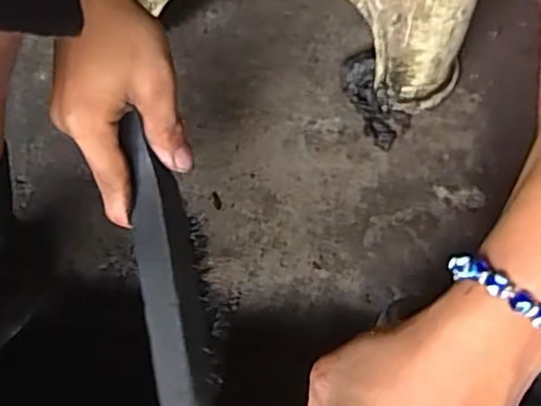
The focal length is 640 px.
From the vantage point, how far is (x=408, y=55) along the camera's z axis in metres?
0.556

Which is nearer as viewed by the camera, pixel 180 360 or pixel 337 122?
pixel 180 360

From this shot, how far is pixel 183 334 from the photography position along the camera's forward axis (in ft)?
1.189

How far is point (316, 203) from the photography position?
549 mm

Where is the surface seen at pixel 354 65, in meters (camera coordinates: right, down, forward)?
(0.068, -0.114, 0.583)

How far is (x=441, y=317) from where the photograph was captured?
0.895ft

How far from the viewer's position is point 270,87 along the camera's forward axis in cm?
58.8

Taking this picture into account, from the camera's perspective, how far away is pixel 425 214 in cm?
56.1

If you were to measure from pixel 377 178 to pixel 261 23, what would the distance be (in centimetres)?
17.6

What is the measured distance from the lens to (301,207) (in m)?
0.544

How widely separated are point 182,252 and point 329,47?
0.981 feet

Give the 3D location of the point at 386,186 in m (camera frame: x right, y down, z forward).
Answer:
(0.095, -0.011, 0.568)

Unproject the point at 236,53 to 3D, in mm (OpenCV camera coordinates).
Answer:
(-33, -130, 595)

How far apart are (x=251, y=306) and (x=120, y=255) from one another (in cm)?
11.1

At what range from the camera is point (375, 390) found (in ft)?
0.901

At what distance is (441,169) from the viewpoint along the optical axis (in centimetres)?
58.1

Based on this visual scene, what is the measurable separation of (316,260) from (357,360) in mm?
246

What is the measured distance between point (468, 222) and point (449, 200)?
2.4 centimetres

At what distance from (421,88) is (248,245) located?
7.92 inches
